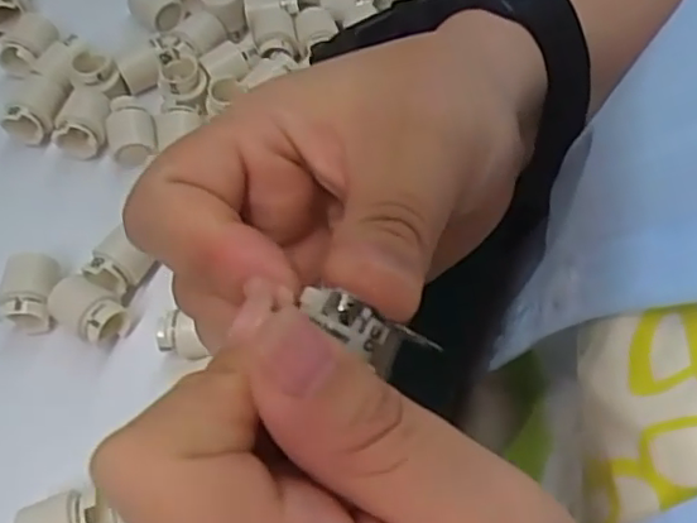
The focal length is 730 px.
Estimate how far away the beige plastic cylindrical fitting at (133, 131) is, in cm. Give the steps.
Edges: (130, 96), (130, 167)
Actual span ≈ 3.1 cm
Apparent span = 167 − 96 = 71 px
Depth = focal length × actual span / apparent span = 730 × 3.1 / 71 = 31.9 cm
